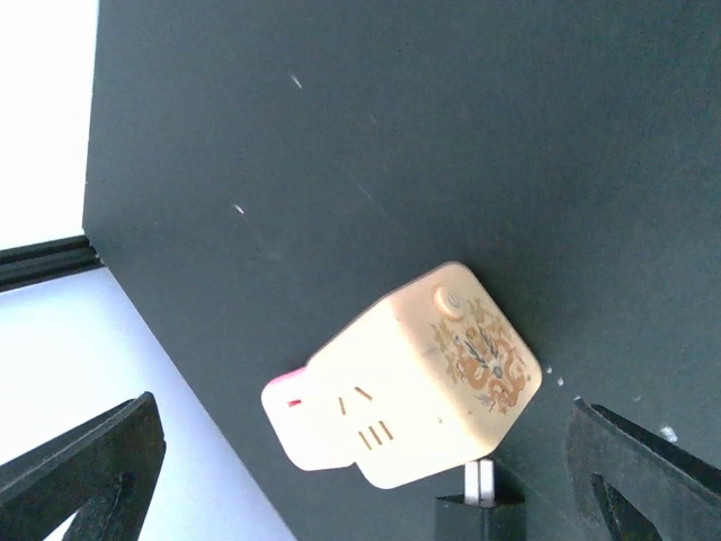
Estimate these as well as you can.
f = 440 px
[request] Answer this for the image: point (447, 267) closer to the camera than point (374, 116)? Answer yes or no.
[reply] Yes.
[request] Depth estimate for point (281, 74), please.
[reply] Approx. 0.207m.
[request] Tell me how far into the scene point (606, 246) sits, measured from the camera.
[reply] Approx. 0.140m.
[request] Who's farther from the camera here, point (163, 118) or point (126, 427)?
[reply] Point (163, 118).
